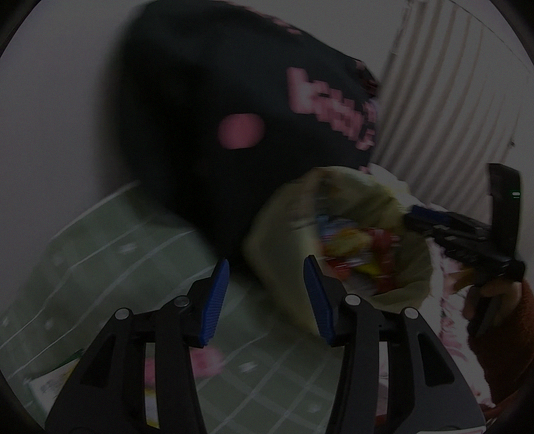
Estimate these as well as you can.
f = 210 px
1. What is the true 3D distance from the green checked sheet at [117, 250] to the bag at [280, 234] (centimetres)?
Roughly 18.1 cm
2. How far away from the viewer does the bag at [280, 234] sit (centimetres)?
Roughly 19.9 cm
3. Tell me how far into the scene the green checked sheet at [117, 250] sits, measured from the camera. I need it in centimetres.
Roughly 18.2 cm
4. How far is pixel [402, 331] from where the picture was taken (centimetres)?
Roughly 5.9 cm
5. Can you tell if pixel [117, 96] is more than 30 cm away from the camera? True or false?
False
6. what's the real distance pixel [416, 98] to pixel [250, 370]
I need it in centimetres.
Roughly 207.1 cm
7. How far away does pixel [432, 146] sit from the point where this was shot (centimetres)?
Roughly 131.8 cm
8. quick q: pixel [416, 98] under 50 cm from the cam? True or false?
False
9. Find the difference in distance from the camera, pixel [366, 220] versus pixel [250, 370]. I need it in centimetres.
Roughly 12.2 cm
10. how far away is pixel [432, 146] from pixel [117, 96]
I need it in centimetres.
Roughly 210.2 cm
